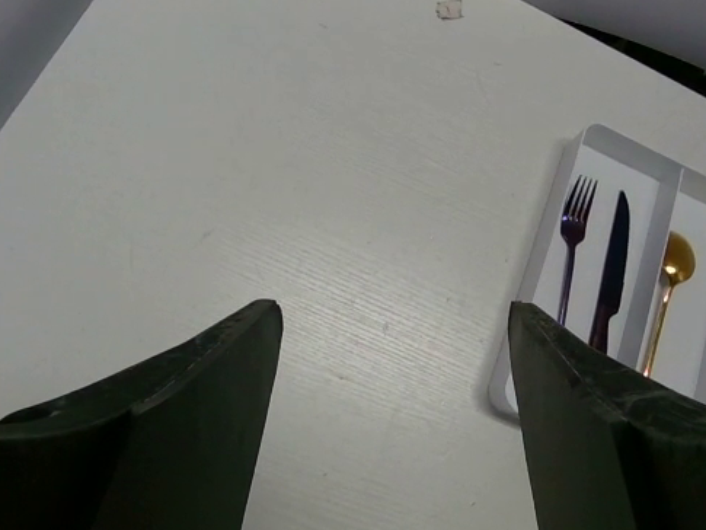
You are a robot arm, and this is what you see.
Q: how much to nudge the hand left or right for the gold handle located at (664, 302)
(Unit: mm) Just the number. Count left as positive.
A: -229
Q: What is the forward (approach-axis) distance from the jaw tips to the gold handle located at (664, 302)? (Unit: mm) Just the number.
A: 206
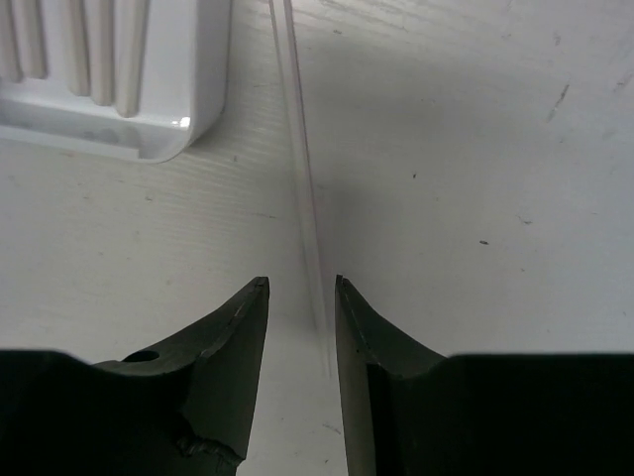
Q: how much to nudge the hand left or right for the thin white chopstick located at (135, 59)
(Unit: mm) Just the number. Use signs: + is left.
A: 67
Q: What is the forward (approach-axis) distance from the jaw tips to the thin white chopstick located at (135, 59)? (Unit: mm) Just the number.
A: 72
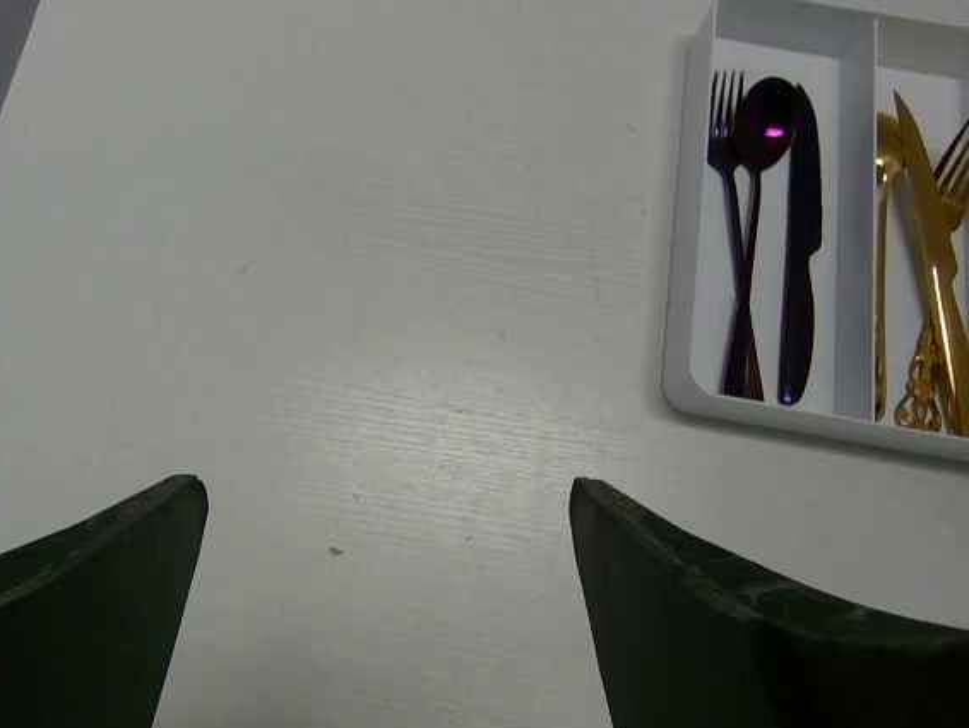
Q: how much to nudge the hand left or right for the knife located at (803, 201)
(Unit: mm) Just the number. Count left as positive.
A: -246
Q: What is the forward (approach-axis) distance from the jaw tips to the knife located at (803, 201)? (Unit: mm) Just the number.
A: 282
